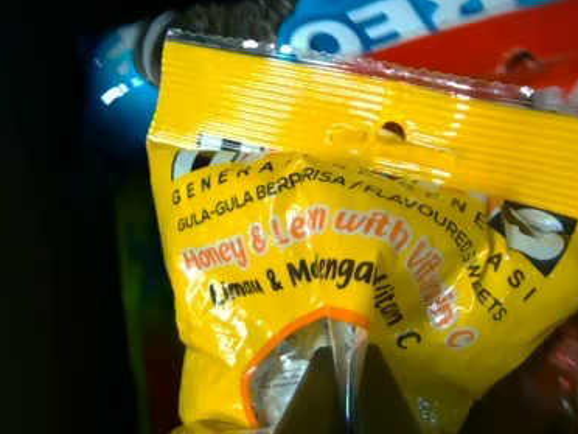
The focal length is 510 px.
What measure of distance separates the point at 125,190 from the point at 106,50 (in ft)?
0.118

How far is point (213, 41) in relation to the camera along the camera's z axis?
106 mm

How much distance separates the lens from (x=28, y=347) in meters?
0.104

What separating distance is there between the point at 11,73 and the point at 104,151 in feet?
0.087

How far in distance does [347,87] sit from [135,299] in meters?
0.074

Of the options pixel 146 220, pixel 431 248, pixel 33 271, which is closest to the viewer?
pixel 431 248

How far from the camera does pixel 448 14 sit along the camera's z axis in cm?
11.9

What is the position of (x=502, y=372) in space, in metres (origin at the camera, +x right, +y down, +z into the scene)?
(0.040, 0.029, 0.091)

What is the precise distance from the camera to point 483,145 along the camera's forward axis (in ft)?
0.301

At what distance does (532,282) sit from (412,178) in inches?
1.13

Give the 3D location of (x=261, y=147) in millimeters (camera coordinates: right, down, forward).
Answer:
(-5, -14, 102)

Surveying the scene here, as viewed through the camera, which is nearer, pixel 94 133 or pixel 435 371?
pixel 435 371

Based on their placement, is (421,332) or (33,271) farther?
(33,271)

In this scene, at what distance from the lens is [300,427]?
68mm

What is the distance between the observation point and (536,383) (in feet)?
0.329

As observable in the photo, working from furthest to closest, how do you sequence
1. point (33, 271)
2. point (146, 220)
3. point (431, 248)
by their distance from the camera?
point (146, 220) → point (33, 271) → point (431, 248)

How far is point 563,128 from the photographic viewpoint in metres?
0.088

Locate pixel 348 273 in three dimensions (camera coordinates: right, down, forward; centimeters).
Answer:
(1.1, 1.0, 8.7)

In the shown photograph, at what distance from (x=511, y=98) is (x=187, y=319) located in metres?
0.075

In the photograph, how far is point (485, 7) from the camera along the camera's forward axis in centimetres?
11.8

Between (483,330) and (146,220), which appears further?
(146,220)

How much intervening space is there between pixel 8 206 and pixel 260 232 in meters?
0.053

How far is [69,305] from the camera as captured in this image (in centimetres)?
11.8
